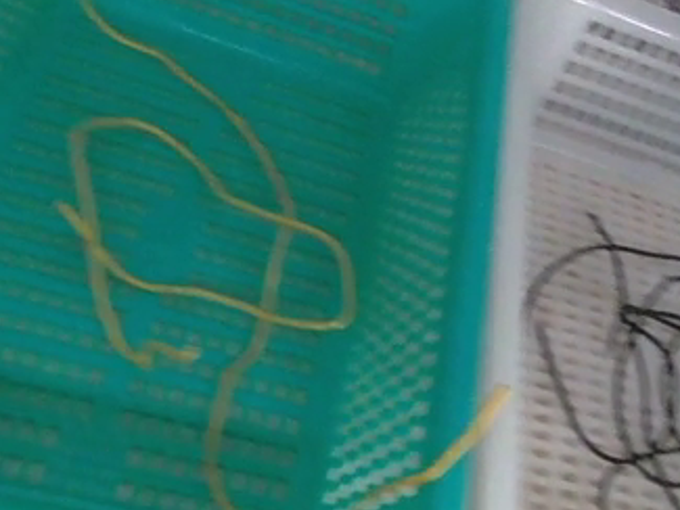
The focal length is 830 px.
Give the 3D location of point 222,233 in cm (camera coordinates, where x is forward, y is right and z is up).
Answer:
(42.6, -5.8, 1.1)

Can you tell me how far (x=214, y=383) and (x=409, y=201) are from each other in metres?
0.128

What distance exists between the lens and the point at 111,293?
0.396 m

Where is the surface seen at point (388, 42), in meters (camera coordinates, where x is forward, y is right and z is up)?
(0.479, 0.029, 0.123)

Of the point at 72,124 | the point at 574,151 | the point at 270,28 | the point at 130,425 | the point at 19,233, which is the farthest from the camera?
the point at 574,151

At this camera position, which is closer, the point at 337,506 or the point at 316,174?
the point at 337,506

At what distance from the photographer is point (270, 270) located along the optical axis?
420 millimetres

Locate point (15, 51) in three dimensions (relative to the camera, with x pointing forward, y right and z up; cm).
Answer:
(43.6, -16.0, 10.2)

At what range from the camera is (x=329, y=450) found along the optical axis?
0.373 meters

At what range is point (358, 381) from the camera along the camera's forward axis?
1.241 ft

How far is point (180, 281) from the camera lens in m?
0.407

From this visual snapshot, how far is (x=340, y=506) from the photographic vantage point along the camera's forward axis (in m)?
0.343

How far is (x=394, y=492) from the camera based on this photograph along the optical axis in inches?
11.71

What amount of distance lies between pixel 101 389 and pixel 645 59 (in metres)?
0.342

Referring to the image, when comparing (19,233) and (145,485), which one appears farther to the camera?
(19,233)

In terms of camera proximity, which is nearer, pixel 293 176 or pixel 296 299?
pixel 296 299

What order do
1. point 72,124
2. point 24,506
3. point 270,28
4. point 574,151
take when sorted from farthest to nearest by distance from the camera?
point 574,151 > point 270,28 > point 72,124 > point 24,506

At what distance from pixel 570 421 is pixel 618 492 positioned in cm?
4.3

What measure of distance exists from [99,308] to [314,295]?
101mm

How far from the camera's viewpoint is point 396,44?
1.568 feet

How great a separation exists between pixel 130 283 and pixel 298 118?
140mm

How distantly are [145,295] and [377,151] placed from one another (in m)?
0.157

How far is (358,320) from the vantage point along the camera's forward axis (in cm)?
40.8
